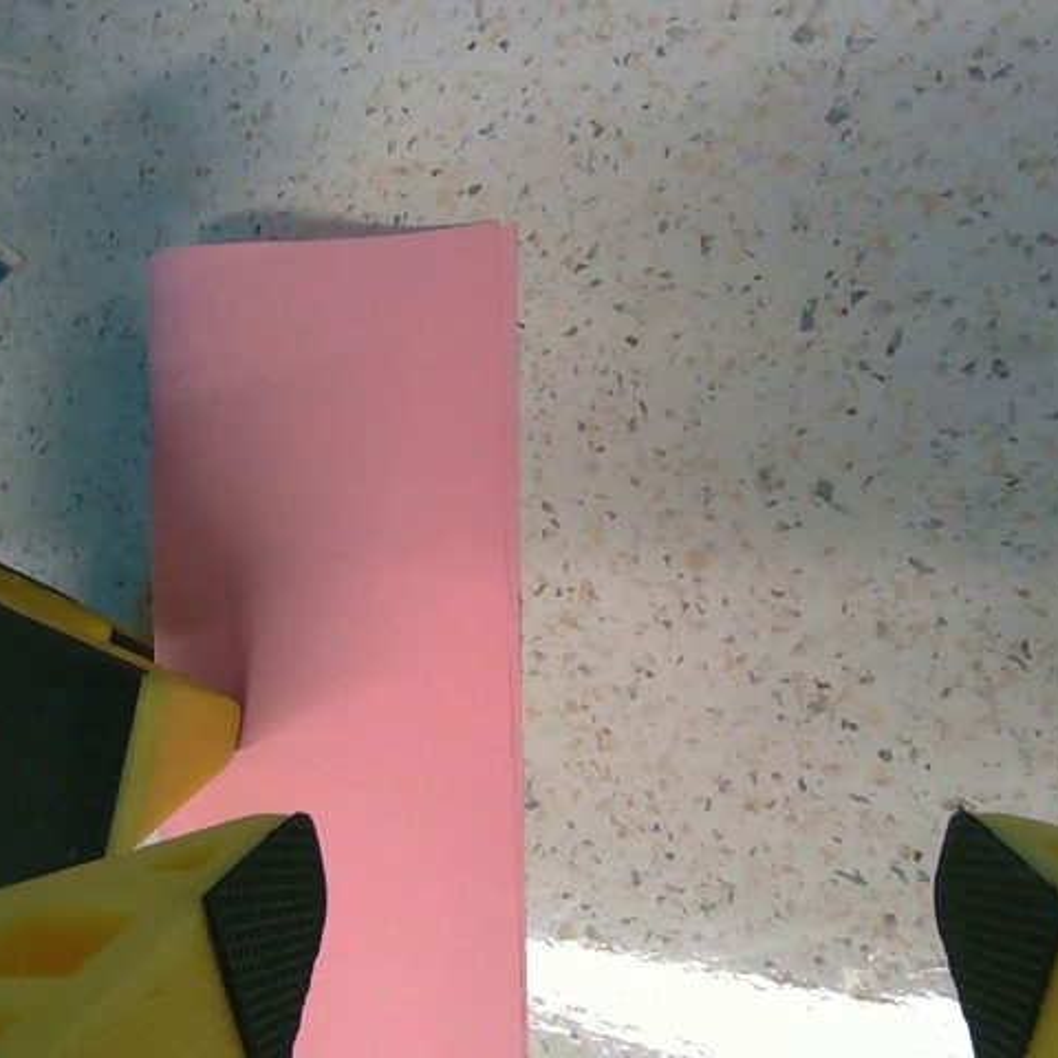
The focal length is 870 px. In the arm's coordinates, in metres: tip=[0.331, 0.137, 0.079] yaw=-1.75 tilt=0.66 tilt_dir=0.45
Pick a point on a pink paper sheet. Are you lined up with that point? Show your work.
Pink paper sheet: pixel (336, 468)
Spot straight below the gripper: (787, 746)
Gap right in the image ≈ -0.105 m
Gap up in the image ≈ 0.058 m
Image right, in the arm's axes = (cos(yaw), sin(yaw)) = (cos(-1.75), sin(-1.75)) = (-0.178, -0.984)
Image up, in the arm's axes = (-sin(yaw), cos(yaw)) = (0.984, -0.178)
Move = gap right * image right + gap up * image up = -0.105 * (-0.178, -0.984) + 0.058 * (0.984, -0.178) = (0.076, 0.093) m
New position = tip + move = (0.331, 0.137) + (0.076, 0.093) = (0.407, 0.230) m
Distance to move = sqrt(0.076^2 + 0.093^2) = 0.120 m
Lined up (within 0.02 m)? 0.120 >= 0.02, so no
